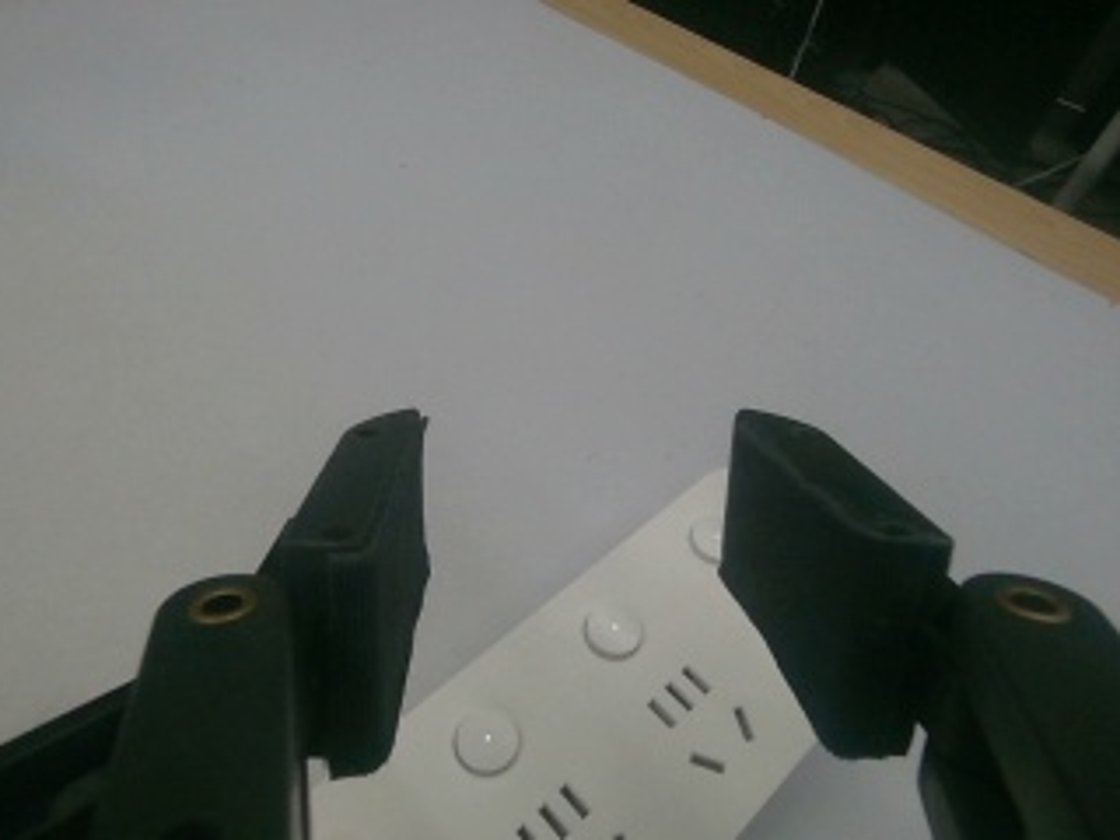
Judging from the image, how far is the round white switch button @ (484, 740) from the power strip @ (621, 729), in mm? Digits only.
32

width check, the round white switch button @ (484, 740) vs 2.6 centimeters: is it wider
No

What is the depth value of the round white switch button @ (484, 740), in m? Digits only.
0.171

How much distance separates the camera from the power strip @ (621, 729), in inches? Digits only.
7.0

